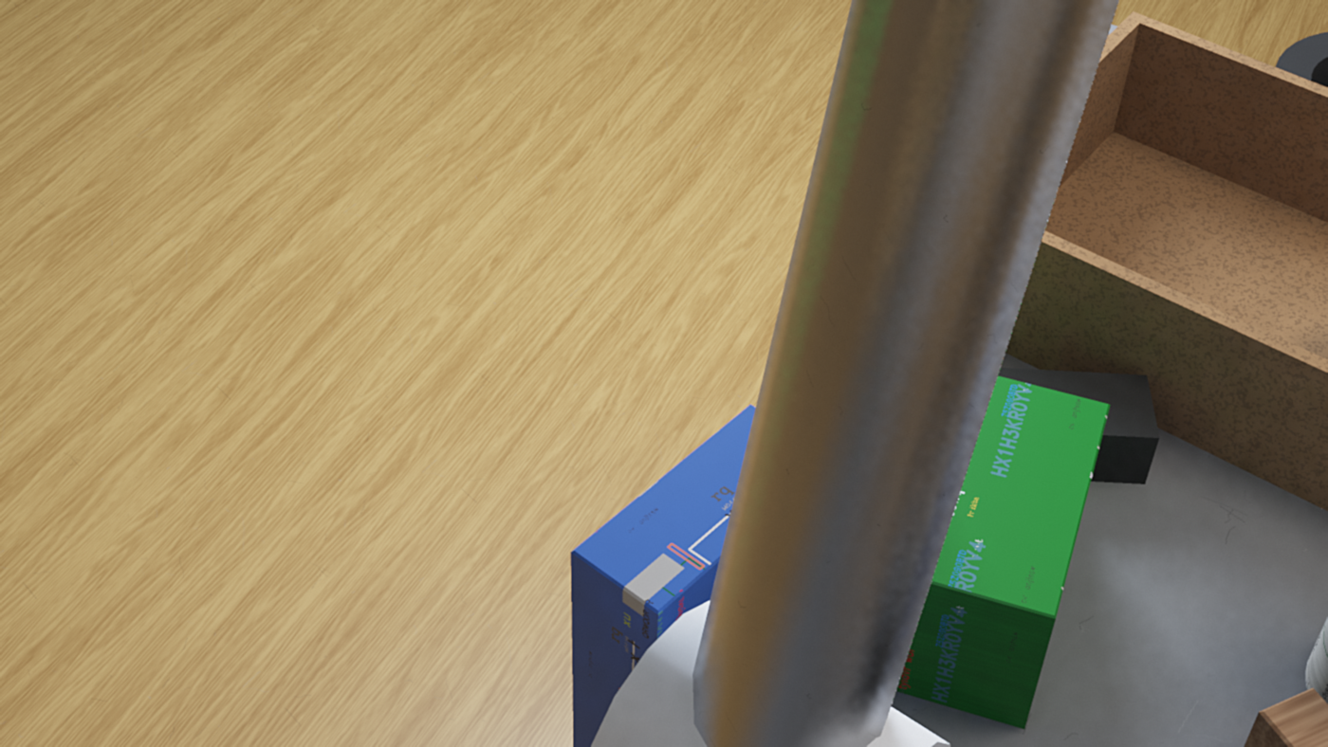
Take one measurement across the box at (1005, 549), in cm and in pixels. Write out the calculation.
Real size ≈ 14.0 cm
Edge pixels: (960, 709), (1052, 390)
Size in pixels = √((1052 − 960)² + (709 − 390)²) = 332 px
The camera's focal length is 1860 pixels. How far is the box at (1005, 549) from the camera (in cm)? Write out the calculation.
Depth = focal length × real size / size in pixels = 1860 × 14.0 / 332 = 78.4 cm
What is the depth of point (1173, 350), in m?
0.847
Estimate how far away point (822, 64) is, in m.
2.264
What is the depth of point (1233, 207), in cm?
99.5
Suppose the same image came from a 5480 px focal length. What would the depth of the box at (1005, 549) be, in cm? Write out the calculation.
Depth = focal length × real size / size in pixels = 5480 × 14.0 / 332 = 231.1 cm
